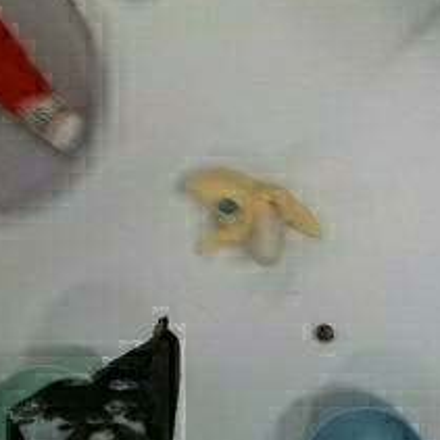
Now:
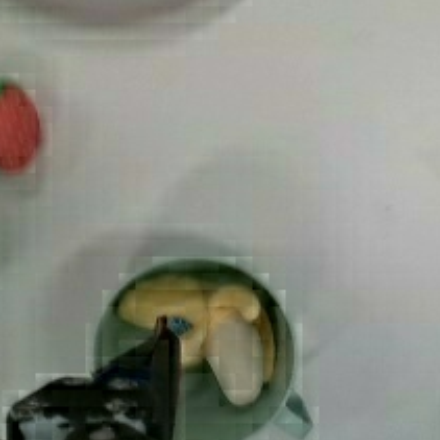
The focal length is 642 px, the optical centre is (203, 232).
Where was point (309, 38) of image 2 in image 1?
out of view
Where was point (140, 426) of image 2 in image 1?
on the gripper
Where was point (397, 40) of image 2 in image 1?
out of view
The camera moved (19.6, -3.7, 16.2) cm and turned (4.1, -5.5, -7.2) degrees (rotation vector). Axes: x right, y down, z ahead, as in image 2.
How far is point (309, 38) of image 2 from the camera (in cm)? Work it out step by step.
Match in image 1: out of view, so can't triangulate
Estimated depth ≈ 45.4 cm
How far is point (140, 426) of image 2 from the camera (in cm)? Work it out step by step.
Match in image 1: it moves with the camera, so can't triangulate
Estimated depth ≈ 10.9 cm
